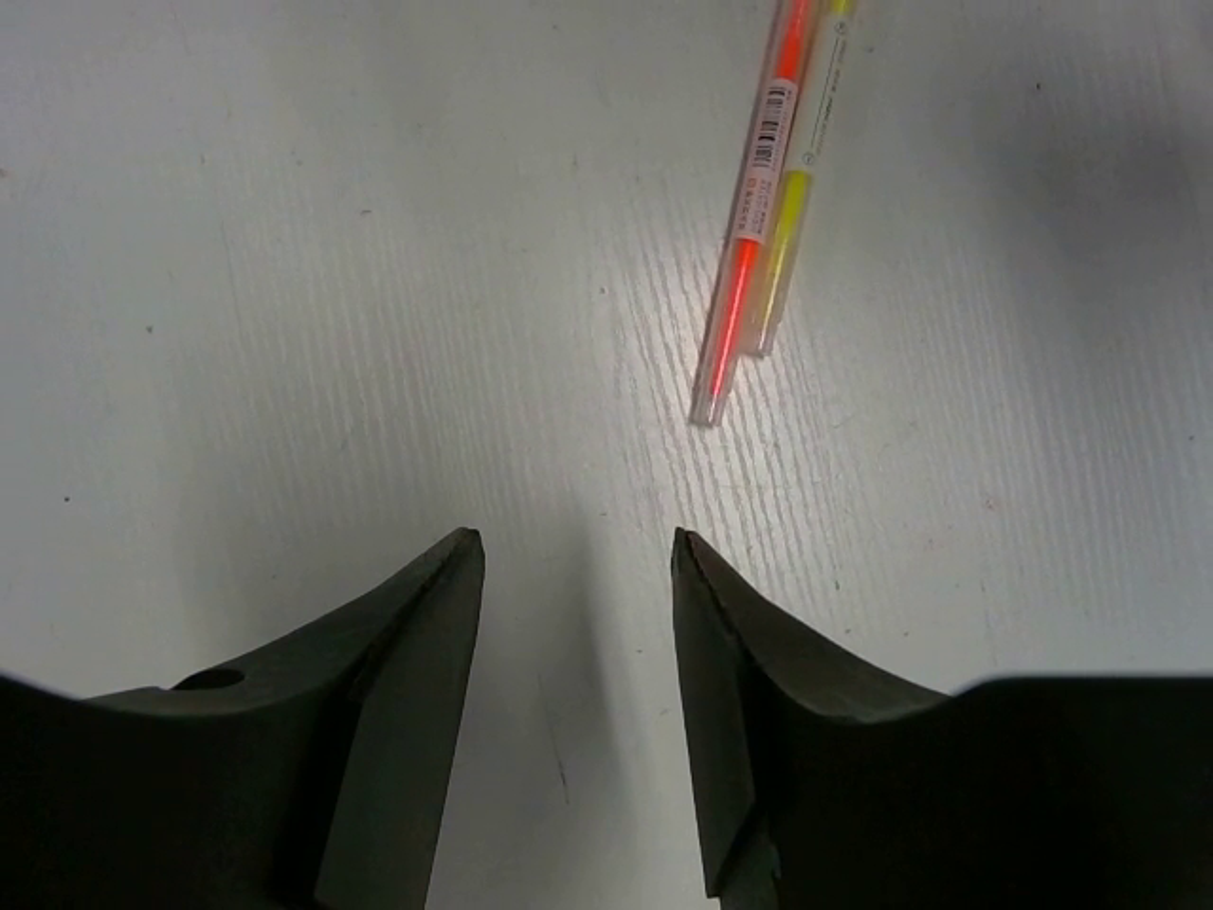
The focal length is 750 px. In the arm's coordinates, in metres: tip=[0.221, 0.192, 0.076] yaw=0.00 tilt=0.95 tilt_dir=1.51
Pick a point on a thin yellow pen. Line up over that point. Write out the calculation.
Thin yellow pen: pixel (764, 313)
Where the gripper would land: (569, 536)
Gap right in the image: about 0.056 m
Gap up in the image: about 0.065 m
Image right, in the arm's axes = (cos(yaw), sin(yaw)) = (cos(0.00), sin(0.00)) = (1.000, 0.000)
Image up, in the arm's axes = (-sin(yaw), cos(yaw)) = (0.000, 1.000)
Move = gap right * image right + gap up * image up = 0.056 * (1.000, 0.000) + 0.065 * (0.000, 1.000) = (0.056, 0.065) m
Goal = tip + move = (0.221, 0.192) + (0.056, 0.065) = (0.277, 0.257) m
Length of the move = sqrt(0.056^2 + 0.065^2) = 0.086 m
Lined up before the move (within 0.02 m)? 0.086 >= 0.02, so no
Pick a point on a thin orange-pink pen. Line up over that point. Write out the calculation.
Thin orange-pink pen: pixel (785, 61)
Where the gripper would land: (569, 536)
Gap right in the image: about 0.063 m
Gap up in the image: about 0.141 m
Image right, in the arm's axes = (cos(yaw), sin(yaw)) = (cos(0.00), sin(0.00)) = (1.000, 0.000)
Image up, in the arm's axes = (-sin(yaw), cos(yaw)) = (0.000, 1.000)
Move = gap right * image right + gap up * image up = 0.063 * (1.000, 0.000) + 0.141 * (0.000, 1.000) = (0.063, 0.141) m
Goal = tip + move = (0.221, 0.192) + (0.063, 0.141) = (0.284, 0.333) m
Length of the move = sqrt(0.063^2 + 0.141^2) = 0.154 m
Lined up before the move (within 0.02 m)? 0.154 >= 0.02, so no
